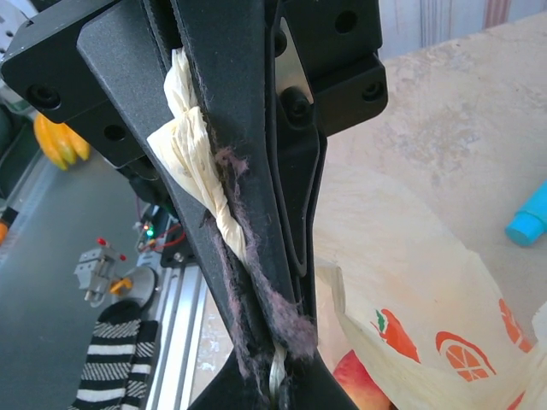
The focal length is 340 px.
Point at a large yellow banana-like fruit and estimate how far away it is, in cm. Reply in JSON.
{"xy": [61, 144], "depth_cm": 71.9}
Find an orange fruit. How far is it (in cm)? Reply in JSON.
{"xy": [515, 333], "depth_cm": 27.6}
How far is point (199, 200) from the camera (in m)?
0.06
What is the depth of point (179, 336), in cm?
41.1
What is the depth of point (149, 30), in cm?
6.9
